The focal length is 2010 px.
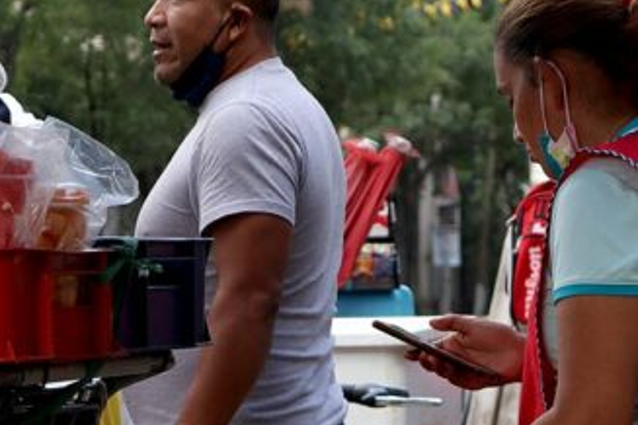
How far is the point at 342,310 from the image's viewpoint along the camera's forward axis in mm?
8280

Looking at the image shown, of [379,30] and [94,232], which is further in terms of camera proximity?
[379,30]

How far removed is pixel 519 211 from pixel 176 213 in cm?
174

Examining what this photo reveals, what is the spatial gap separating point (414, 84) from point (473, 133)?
8.99 meters

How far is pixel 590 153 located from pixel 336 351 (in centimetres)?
301

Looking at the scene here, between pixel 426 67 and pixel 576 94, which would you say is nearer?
pixel 576 94

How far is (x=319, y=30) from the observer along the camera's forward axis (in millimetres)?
28297

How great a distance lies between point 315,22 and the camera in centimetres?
2822

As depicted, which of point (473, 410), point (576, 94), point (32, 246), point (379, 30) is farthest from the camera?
point (379, 30)

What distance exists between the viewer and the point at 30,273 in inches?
102

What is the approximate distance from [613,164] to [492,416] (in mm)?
4570

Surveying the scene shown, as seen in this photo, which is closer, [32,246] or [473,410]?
[32,246]

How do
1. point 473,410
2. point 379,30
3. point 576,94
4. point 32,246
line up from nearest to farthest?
point 32,246 < point 576,94 < point 473,410 < point 379,30

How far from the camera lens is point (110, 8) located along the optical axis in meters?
22.9

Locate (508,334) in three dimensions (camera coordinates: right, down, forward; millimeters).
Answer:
(334, 216, 3591)

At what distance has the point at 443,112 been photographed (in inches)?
1464

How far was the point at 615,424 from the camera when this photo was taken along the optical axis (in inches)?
110

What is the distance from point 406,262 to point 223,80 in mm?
42102

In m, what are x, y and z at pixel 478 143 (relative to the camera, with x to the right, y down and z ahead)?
(3.11, -1.35, 39.70)

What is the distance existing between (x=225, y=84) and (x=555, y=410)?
4.11 feet

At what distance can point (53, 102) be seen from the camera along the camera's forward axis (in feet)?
79.5

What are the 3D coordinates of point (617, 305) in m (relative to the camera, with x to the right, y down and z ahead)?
(0.41, 0.13, 2.81)

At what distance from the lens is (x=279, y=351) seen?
3.78 m
